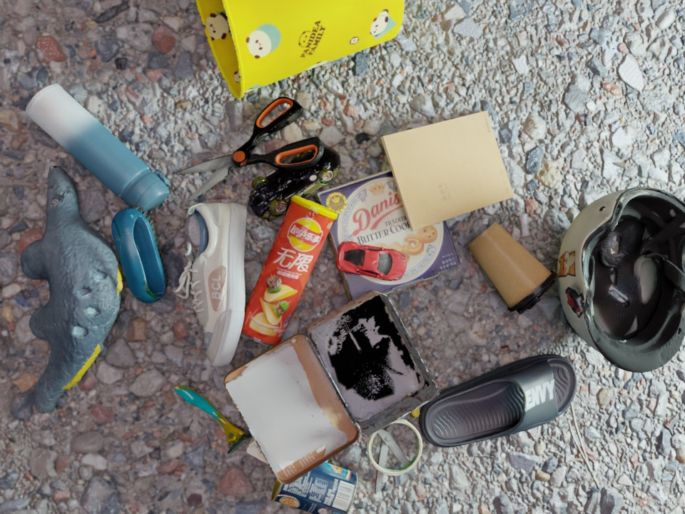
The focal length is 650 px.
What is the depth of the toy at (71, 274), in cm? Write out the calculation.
Edges: (54, 166), (73, 386)
Physical span across the view ~ 31.3 cm
Span in pixels = sqrt((73 - 54)**2 + (386 - 166)**2) = 221 px
Depth = focal length * physical span / span in pixels = 650 * 31.3 / 221 = 92.1 cm
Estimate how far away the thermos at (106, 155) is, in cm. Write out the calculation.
Edges: (35, 94), (161, 203)
Physical span across the view ~ 24.2 cm
Span in pixels = sqrt((161 - 35)**2 + (203 - 94)**2) = 167 px
Depth = focal length * physical span / span in pixels = 650 * 24.2 / 167 = 94.2 cm
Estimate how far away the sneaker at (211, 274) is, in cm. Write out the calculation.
Edges: (215, 202), (212, 365)
Physical span across the view ~ 23.6 cm
Span in pixels = sqrt((215 - 212)**2 + (365 - 202)**2) = 163 px
Depth = focal length * physical span / span in pixels = 650 * 23.6 / 163 = 94.1 cm
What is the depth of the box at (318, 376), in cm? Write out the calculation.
Edges: (250, 433), (410, 338)
Physical span across the view ~ 26.7 cm
Span in pixels = sqrt((410 - 250)**2 + (433 - 338)**2) = 186 px
Depth = focal length * physical span / span in pixels = 650 * 26.7 / 186 = 93.3 cm
